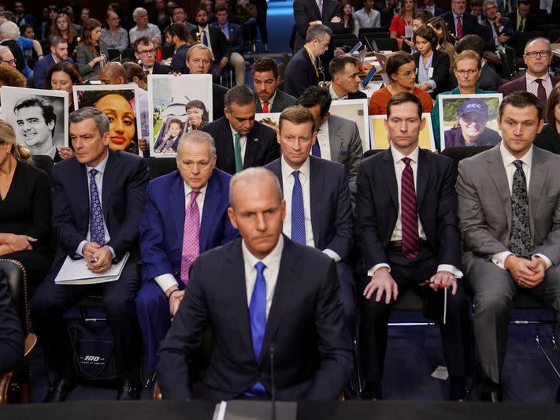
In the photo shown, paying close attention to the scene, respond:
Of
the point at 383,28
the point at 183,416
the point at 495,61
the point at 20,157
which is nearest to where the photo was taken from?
the point at 183,416

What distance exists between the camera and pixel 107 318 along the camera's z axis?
398cm

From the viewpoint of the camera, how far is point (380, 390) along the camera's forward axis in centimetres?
380

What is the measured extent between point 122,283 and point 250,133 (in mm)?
1502

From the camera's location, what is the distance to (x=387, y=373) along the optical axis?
425cm

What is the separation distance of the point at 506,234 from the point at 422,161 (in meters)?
0.61

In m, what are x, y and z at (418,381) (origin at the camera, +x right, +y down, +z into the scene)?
(0.78, 0.97, 4.15)

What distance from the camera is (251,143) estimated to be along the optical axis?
5.02 meters

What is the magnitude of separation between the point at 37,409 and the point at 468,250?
2735 mm

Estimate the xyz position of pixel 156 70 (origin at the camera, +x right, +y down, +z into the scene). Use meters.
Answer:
(-1.40, -1.58, 8.31)

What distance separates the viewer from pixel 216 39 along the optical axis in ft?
35.8

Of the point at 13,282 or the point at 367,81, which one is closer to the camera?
the point at 13,282

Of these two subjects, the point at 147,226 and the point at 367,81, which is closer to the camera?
the point at 147,226

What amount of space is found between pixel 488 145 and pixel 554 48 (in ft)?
20.1

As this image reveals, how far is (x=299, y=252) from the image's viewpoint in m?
2.73

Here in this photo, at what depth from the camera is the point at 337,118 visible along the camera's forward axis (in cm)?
510

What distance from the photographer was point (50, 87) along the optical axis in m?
6.31

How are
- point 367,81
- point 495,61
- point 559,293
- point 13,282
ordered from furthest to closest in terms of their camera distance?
point 495,61 → point 367,81 → point 559,293 → point 13,282

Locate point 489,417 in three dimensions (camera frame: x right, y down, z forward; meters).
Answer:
(0.56, 0.56, 1.98)

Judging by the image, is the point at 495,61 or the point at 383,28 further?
the point at 383,28

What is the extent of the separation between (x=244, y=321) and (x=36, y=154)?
3.19 m

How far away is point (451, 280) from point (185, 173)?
1.53 metres

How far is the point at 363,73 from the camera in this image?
8.16 meters
